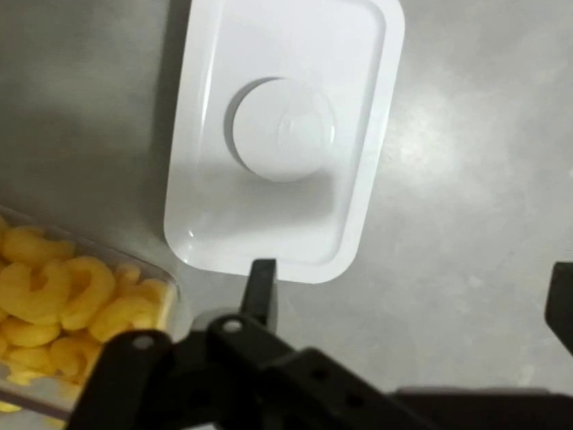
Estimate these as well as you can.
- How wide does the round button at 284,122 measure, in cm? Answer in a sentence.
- The breadth of the round button at 284,122 is about 5.1 cm.
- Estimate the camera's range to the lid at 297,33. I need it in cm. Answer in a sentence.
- The lid at 297,33 lies at roughly 24.8 cm from the camera.
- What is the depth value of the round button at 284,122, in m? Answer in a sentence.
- Relative to the camera, the round button at 284,122 sits at a depth of 0.251 m.
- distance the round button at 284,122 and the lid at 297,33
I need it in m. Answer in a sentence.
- The segment joining the round button at 284,122 and the lid at 297,33 has a length of 0.044 m.
